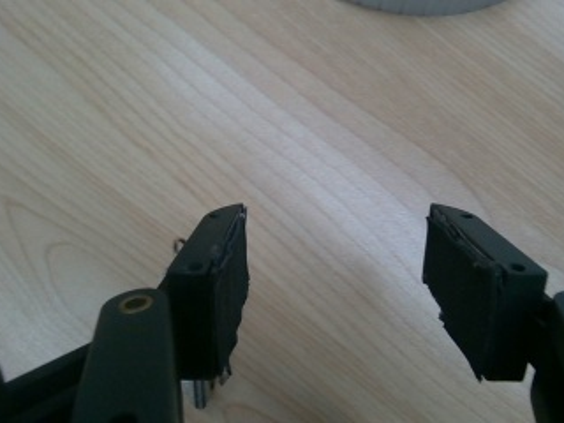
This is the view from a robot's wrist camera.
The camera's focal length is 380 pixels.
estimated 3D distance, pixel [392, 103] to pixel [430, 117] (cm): 1.8
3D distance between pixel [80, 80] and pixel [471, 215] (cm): 17.9
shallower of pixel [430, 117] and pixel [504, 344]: pixel [504, 344]
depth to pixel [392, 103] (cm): 16.7
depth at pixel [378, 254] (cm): 15.4
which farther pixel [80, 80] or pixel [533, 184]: pixel [80, 80]
